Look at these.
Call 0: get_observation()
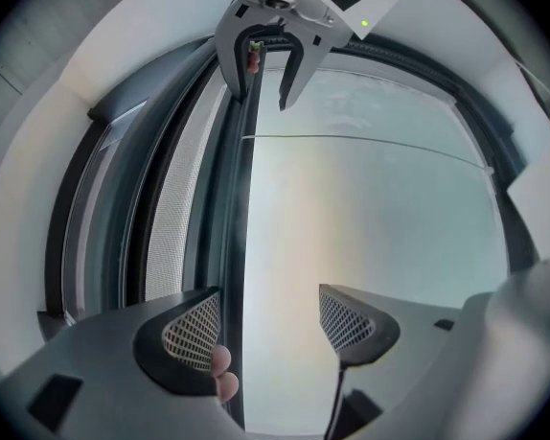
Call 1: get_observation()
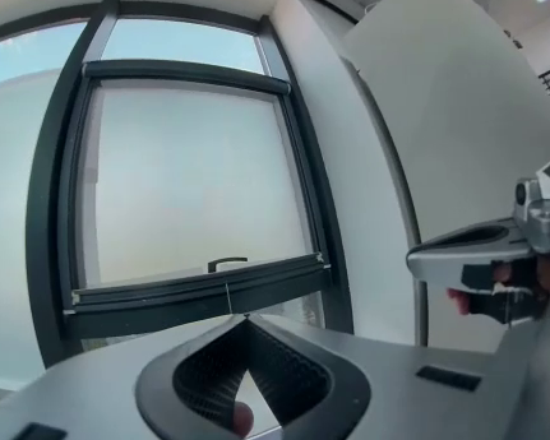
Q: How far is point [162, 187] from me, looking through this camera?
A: I'd say 547 mm.
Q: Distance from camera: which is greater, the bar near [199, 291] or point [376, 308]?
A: Looks like point [376, 308].
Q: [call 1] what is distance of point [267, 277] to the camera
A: Looks like 595 mm.
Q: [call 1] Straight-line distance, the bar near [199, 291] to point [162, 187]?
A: 346 mm or so.
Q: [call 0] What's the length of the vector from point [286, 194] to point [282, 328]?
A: I get 161 mm.
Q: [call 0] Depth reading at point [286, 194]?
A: Estimated at 183 mm.
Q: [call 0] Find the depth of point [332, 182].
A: Estimated at 184 mm.
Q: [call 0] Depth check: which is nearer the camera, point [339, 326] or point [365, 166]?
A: Point [339, 326], I think.
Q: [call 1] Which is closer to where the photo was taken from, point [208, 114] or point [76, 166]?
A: The closer one is point [76, 166].
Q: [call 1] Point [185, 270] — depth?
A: Point [185, 270] sits about 535 mm away.
